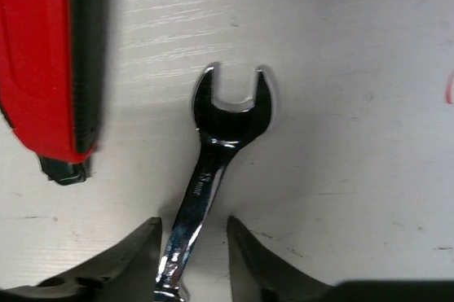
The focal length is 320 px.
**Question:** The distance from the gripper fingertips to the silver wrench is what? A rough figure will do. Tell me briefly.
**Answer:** roughly 0.05 metres

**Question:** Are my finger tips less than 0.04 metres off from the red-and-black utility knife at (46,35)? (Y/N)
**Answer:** N

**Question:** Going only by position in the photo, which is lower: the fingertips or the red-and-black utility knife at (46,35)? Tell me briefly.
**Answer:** The fingertips are lower in the photo.

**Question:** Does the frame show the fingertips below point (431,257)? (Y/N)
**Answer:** N

